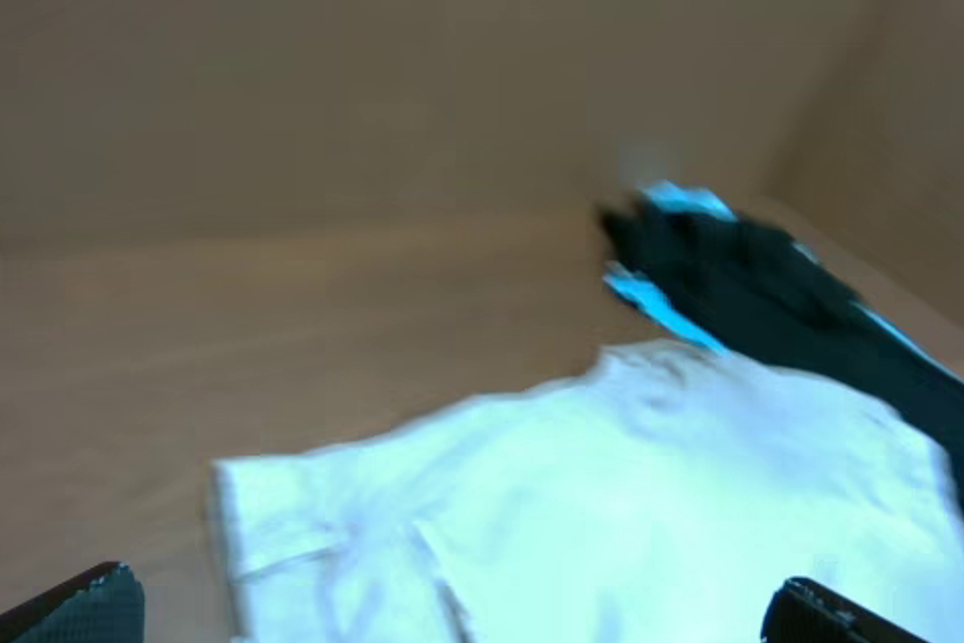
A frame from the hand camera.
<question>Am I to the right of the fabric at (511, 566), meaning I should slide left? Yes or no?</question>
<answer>no</answer>
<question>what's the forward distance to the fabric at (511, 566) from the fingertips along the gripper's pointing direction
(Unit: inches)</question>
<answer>About 8.9 inches along the axis.</answer>
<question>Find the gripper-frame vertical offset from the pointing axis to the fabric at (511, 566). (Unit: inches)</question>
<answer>Shift 8.0 inches down.</answer>
